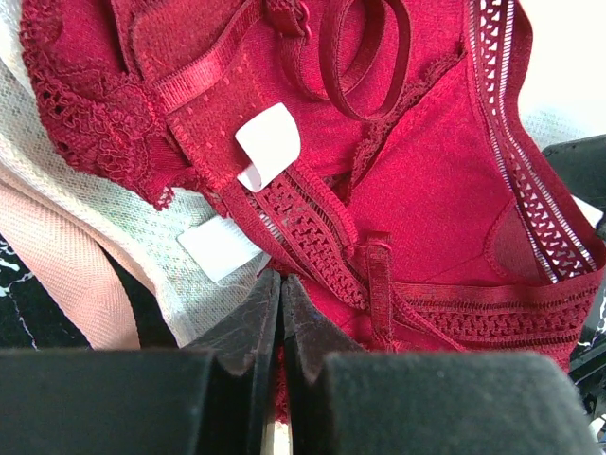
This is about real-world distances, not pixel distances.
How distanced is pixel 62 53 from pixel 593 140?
195 millimetres

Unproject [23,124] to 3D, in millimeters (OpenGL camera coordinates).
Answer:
(-73, 27, -104)

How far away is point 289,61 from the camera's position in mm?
120

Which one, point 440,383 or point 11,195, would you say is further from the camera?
point 11,195

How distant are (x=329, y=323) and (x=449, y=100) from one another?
93 millimetres

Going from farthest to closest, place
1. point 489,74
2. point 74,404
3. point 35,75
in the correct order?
point 489,74
point 35,75
point 74,404

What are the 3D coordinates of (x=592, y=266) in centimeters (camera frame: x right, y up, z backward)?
(11.4, -1.6, -16.4)

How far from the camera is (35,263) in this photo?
11.8 cm

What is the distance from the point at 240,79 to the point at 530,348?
6.00 inches

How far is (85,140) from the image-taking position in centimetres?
9.9

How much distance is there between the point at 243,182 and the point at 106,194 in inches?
1.68

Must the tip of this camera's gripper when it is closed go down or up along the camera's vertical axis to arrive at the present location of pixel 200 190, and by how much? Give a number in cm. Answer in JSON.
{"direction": "up", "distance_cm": 3.0}

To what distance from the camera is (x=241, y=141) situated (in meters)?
0.114

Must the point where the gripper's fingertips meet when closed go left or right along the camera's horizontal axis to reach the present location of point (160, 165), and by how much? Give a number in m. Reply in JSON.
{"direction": "left", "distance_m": 0.031}

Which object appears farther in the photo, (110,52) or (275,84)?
(275,84)

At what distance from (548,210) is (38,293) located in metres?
0.184

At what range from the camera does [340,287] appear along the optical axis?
14.6 cm

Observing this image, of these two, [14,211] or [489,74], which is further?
[489,74]

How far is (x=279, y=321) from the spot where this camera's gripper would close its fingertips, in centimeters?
2.7

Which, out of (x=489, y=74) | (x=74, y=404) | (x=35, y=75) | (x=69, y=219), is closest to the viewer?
(x=74, y=404)

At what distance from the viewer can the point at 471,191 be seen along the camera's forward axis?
158mm

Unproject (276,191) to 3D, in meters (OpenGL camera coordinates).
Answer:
(-0.008, 0.011, -0.127)

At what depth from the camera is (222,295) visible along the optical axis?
0.142 m

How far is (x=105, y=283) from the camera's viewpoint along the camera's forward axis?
0.131m

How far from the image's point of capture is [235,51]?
113 mm

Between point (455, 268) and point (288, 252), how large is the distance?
0.243 feet

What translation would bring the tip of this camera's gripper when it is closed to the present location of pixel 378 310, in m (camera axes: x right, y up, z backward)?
(0.036, -0.011, -0.003)
